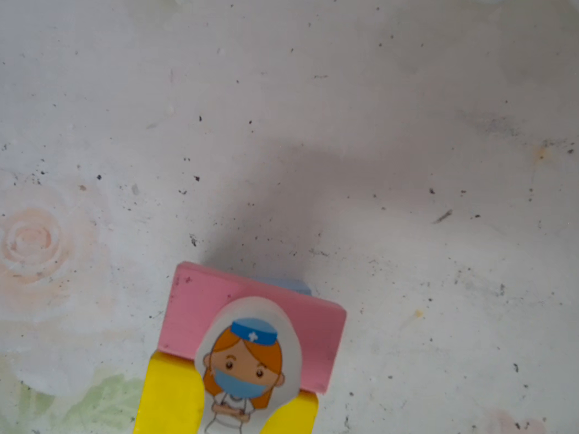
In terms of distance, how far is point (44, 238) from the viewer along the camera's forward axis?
0.610ft

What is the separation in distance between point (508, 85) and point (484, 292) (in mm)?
103

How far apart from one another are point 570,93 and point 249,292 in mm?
202

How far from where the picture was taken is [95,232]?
0.189m

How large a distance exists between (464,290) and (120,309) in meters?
0.186

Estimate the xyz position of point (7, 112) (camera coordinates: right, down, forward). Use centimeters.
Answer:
(-14.7, -5.0, 18.6)

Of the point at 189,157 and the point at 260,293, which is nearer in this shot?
the point at 260,293

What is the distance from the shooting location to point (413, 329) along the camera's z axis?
0.203 meters

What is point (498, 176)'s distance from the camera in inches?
8.25

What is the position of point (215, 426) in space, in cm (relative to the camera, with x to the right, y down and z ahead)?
(-2.2, 5.9, 10.4)

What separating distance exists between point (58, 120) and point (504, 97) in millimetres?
234

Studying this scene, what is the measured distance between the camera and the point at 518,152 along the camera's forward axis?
0.211 meters

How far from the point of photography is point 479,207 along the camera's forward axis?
0.208 m

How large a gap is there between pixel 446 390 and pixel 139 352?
0.170 meters

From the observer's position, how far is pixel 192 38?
0.196m

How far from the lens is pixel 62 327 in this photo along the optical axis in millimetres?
185

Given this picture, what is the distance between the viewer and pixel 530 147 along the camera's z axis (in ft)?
0.694

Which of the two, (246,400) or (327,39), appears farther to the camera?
(327,39)

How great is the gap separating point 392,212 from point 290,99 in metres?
0.077

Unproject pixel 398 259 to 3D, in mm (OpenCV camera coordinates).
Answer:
(57, 23, 203)

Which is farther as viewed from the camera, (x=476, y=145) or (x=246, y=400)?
(x=476, y=145)
